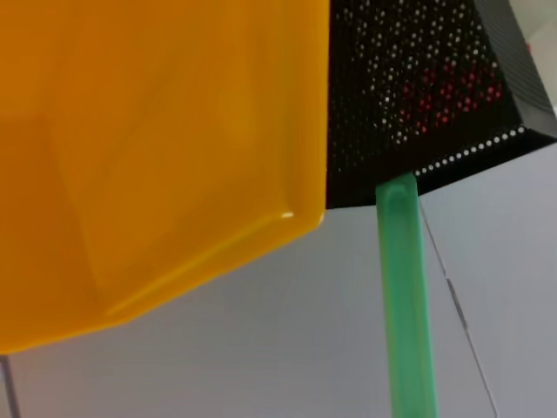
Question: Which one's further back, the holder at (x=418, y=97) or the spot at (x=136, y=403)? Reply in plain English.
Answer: Out of the holder at (x=418, y=97) and the spot at (x=136, y=403), the one further from the camera is the spot at (x=136, y=403).

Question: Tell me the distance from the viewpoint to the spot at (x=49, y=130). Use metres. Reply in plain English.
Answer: Along the camera's viewing axis, the spot at (x=49, y=130) is 0.282 metres out.

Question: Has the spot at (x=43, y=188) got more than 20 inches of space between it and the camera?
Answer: no

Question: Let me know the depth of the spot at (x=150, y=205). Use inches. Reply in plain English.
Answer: Measured from the camera, the spot at (x=150, y=205) is 7.9 inches away.

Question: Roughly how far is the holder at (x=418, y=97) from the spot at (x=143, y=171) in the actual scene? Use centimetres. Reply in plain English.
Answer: The distance of the holder at (x=418, y=97) from the spot at (x=143, y=171) is about 10.5 centimetres.

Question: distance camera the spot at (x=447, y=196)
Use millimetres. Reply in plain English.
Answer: Relative to the camera, the spot at (x=447, y=196) sits at a depth of 577 millimetres.

